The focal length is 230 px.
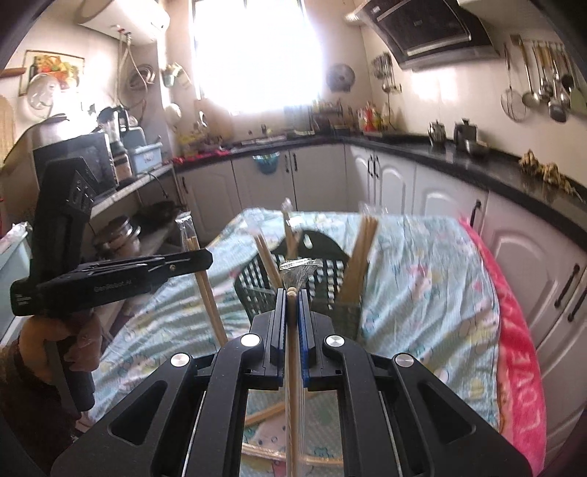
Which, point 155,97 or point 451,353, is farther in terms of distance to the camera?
point 155,97

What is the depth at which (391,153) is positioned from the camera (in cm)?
96.6

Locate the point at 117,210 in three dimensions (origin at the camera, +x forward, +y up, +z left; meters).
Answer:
(1.185, 0.205, 1.186)

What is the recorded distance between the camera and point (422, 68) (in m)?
1.032

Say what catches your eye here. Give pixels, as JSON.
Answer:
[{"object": "basket", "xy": [331, 290]}, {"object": "pink towel", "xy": [517, 351]}]

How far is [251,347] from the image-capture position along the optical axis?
7.3 centimetres

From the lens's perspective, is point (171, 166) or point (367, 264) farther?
point (171, 166)

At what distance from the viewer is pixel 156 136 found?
1475 millimetres

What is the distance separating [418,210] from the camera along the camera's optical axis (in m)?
0.862

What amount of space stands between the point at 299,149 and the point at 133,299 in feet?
4.526

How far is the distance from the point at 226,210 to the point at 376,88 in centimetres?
176.4

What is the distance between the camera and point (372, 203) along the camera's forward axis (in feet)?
4.355

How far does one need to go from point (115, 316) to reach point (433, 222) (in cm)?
114.5

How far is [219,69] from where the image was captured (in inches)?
62.53

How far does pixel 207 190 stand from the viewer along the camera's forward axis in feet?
5.029

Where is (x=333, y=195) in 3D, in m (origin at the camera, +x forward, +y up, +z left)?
(1.700, 0.355, -0.324)

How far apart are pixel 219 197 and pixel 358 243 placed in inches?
57.54

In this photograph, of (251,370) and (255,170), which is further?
(255,170)
